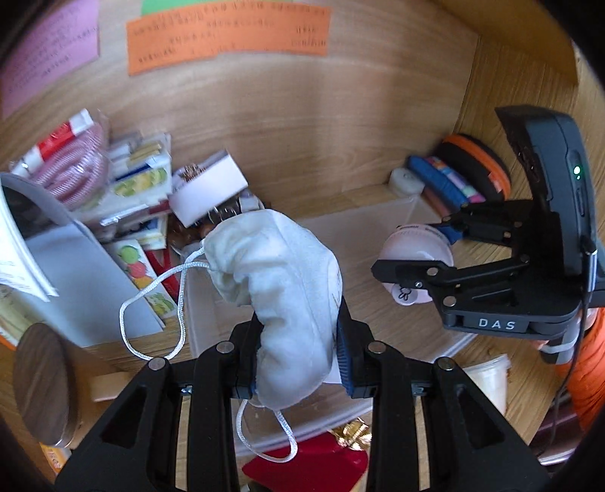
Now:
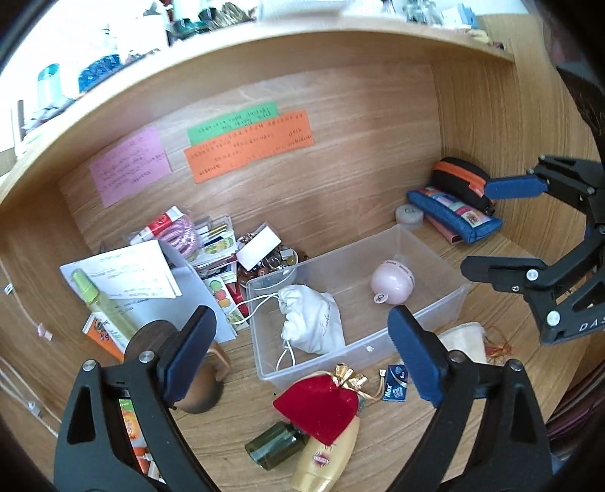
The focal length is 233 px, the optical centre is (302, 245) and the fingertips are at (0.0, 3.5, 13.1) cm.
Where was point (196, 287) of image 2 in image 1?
[92, 260]
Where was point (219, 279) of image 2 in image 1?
[134, 245]
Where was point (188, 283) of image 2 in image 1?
[79, 254]
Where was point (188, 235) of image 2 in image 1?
[90, 159]
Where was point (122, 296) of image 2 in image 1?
out of view
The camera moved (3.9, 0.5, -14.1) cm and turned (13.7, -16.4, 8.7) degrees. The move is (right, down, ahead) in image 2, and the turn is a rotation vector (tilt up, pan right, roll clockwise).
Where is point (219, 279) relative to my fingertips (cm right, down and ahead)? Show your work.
Match in image 1: (134, 245)
Lens distortion: noticeable, but triangulation still works here
Without the rotation = (134, 245) rotated by (-13.7, 16.4, -8.7) degrees = (221, 316)
Shift in y = 316 - 279 = 37 px
Pixels from centre = 316 - 245 = 71 px
Depth = (focal length × move down - pixels from centre × move ahead) / shift = (233 × 0.5 - 71 × (-14.1)) / 37 = (116.5 - (-1001.1)) / 37 = 1117.6 / 37 = 30.2 cm
Right of the camera ≈ -11.4 cm
Down from the camera ≈ 4.7 cm
Offset = (right, down, depth) - fingertips = (-11.4, 4.7, 30.2) - (0.0, 3.5, 13.1) = (-11.4, 1.2, 17.1) cm
Is that point where the fingertips would close? no
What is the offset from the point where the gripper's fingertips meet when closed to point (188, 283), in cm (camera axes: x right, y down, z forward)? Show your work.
Match in image 1: (79, 254)
Lens distortion: noticeable, but triangulation still works here
Without the rotation = (79, 254) rotated by (-13.7, 16.4, -8.7) degrees = (181, 329)
Shift in y = 329 - 283 = 46 px
Pixels from centre = 329 - 245 = 84 px
Depth = (focal length × move down - pixels from centre × move ahead) / shift = (233 × 0.5 - 84 × (-14.1)) / 46 = (116.5 - (-1184.4)) / 46 = 1300.9 / 46 = 28.3 cm
Right of the camera ≈ -15.2 cm
Down from the camera ≈ 5.1 cm
Offset = (right, down, depth) - fingertips = (-15.2, 5.1, 28.3) - (0.0, 3.5, 13.1) = (-15.2, 1.6, 15.2) cm
Is that point where the fingertips would close? no
